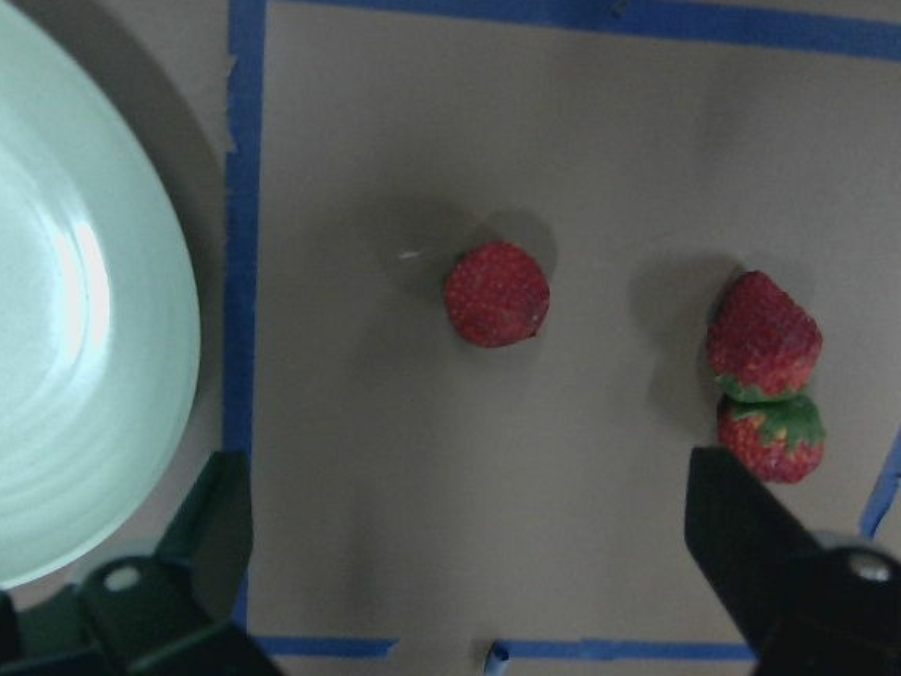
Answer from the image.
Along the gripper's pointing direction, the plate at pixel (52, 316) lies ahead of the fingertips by 5.7 centimetres.
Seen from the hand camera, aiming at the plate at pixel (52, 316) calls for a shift up.
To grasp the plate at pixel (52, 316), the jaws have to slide left.
